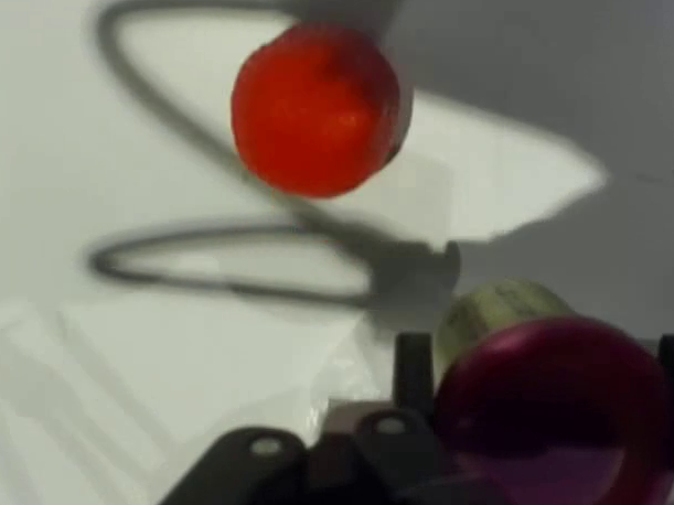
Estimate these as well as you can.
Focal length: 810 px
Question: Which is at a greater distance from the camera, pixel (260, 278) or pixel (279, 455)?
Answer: Pixel (260, 278).

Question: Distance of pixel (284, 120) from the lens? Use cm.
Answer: 19.7 cm.

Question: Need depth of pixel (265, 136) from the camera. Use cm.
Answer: 20.1 cm.

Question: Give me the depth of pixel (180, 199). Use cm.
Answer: 25.2 cm.

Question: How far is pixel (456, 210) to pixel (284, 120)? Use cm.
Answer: 7.0 cm.

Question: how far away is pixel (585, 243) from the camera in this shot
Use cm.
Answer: 24.3 cm.

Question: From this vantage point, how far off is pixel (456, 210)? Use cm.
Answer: 24.4 cm.

